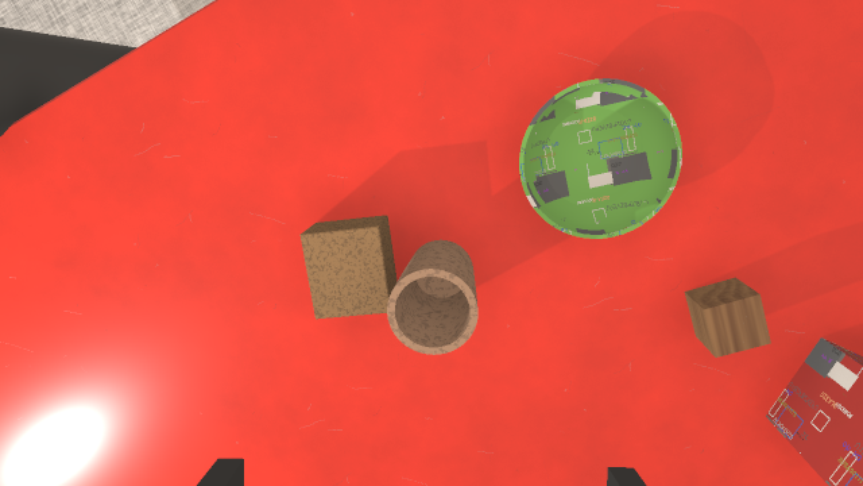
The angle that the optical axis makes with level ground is 75 degrees.
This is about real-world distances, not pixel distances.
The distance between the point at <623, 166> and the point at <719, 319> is 11.9 centimeters.
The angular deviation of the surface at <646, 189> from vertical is 47 degrees.
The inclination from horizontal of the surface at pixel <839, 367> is 90 degrees.
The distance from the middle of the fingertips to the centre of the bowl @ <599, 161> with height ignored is 10.1 centimeters.
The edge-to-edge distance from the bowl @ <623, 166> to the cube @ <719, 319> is 6.9 centimeters.
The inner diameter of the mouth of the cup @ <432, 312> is 4.5 centimeters.
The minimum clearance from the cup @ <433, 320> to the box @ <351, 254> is 0.8 centimeters.
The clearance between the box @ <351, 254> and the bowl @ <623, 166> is 9.8 centimeters.
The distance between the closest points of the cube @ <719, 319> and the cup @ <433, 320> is 15.1 centimeters.
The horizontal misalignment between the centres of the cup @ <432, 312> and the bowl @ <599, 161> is 13.4 centimeters.
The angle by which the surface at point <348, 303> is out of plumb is 90 degrees.
